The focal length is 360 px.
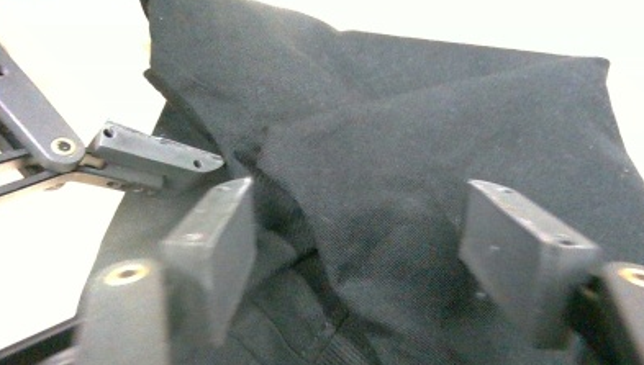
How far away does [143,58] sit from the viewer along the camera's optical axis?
0.542 feet

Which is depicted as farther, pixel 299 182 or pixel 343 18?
pixel 343 18

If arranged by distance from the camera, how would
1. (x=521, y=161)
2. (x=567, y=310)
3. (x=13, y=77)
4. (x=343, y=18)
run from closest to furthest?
(x=567, y=310) < (x=13, y=77) < (x=521, y=161) < (x=343, y=18)

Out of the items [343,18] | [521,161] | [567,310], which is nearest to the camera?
[567,310]

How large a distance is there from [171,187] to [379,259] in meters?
0.075

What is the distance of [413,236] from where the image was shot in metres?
0.111

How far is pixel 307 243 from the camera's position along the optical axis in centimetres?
11.9

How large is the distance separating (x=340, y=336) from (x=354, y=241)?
0.090 feet

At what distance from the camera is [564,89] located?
0.499 feet

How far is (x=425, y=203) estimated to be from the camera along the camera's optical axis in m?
0.120

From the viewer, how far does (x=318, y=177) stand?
11.8cm

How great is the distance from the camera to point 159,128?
147mm

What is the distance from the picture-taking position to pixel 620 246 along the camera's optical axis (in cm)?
11.5

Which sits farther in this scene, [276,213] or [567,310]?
[276,213]

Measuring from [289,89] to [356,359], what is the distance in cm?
9.5

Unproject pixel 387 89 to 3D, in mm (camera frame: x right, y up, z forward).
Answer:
(30, 43, 161)

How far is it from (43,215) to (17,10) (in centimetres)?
11.7

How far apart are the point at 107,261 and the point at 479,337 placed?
0.360ft

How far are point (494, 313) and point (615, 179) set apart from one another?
0.081m

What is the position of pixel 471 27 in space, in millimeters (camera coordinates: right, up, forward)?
(78, 81, 182)

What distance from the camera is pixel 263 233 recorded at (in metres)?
0.120

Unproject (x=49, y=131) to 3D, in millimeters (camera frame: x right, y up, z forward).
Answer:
(-72, 13, 95)
